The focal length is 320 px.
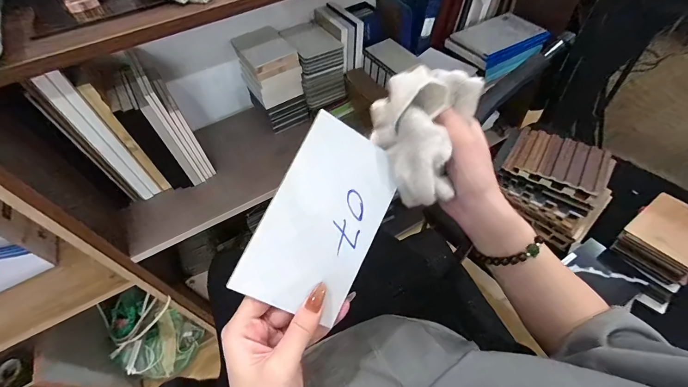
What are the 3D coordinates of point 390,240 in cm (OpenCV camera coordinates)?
(9.6, 9.7, 65.4)

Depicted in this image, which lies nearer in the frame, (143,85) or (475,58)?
(143,85)

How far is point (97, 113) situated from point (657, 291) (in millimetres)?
980

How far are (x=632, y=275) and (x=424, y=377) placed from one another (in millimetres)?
475

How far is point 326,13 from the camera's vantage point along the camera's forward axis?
770mm

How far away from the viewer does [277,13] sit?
2.633ft

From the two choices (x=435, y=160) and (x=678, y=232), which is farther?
(x=678, y=232)

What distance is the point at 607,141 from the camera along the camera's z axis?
4.489 ft

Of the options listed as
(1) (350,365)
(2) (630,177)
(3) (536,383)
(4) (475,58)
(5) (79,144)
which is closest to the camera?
(3) (536,383)

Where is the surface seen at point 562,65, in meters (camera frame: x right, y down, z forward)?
(0.537, -0.314, 0.788)

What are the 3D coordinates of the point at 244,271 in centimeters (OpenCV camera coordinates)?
(-7.1, 5.6, 22.9)

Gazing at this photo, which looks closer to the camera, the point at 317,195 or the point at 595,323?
the point at 317,195

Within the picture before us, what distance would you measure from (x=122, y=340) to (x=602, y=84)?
1.592m

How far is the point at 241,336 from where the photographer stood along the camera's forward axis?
231 mm

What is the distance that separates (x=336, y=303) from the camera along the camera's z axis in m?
0.256

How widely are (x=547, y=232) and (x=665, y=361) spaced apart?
1.436 ft

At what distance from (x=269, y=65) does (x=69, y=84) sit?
335 millimetres

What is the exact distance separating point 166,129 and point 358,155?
1.589ft

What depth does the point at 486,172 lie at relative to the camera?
0.272 metres

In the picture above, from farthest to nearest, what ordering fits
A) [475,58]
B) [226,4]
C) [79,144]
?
[475,58] > [79,144] > [226,4]

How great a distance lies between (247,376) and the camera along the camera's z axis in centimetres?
22.2

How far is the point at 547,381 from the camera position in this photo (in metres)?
0.217

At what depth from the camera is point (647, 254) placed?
1.684ft
